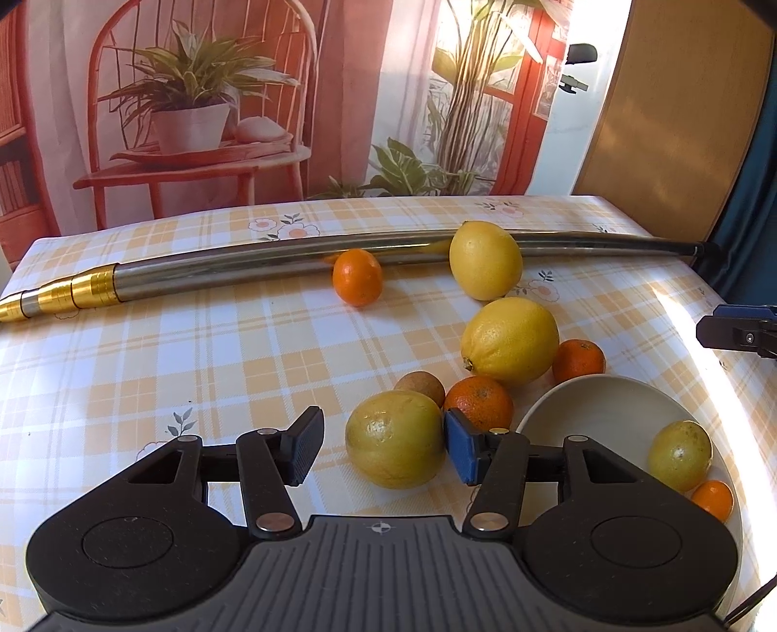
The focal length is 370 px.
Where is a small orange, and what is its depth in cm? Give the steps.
Location: (357, 277)
Opposite edges: (352, 249), (362, 307)
Apparent size = sqrt((362 - 352)**2 + (307 - 249)**2) = 59 px
True size ~ 4.0 cm
Distance = focal length * true size / apparent size = 370 * 4.0 / 59 = 25.1 cm
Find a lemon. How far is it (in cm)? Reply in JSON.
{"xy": [485, 259], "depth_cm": 24.8}
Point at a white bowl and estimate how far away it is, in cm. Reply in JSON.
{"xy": [592, 403], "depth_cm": 19.9}
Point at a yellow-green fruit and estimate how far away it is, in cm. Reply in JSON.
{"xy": [679, 456], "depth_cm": 15.0}
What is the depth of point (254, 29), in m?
0.401
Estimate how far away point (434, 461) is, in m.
0.143
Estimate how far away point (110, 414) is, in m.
0.164
